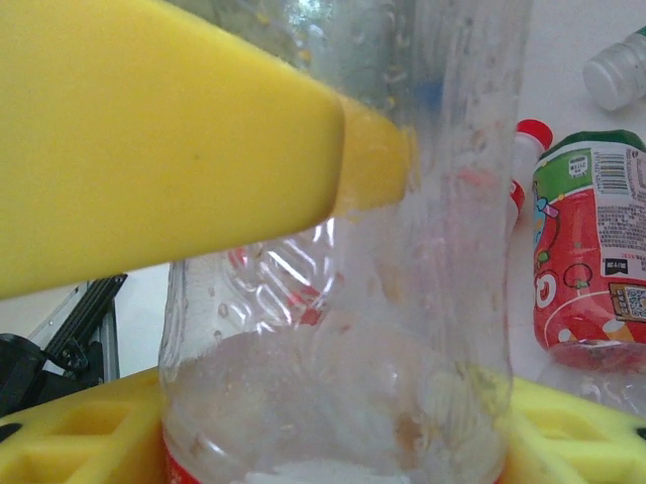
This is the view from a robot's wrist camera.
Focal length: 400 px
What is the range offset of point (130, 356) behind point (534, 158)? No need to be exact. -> 8 inches
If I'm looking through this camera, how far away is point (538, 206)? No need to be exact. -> 9 inches
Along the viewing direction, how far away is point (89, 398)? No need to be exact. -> 3 inches
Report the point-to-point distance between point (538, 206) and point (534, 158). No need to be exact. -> 3 inches
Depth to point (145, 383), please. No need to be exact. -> 3 inches
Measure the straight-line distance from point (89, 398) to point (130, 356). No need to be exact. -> 19 inches
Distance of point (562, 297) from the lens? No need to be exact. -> 7 inches
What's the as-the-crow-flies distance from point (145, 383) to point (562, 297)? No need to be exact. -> 7 inches
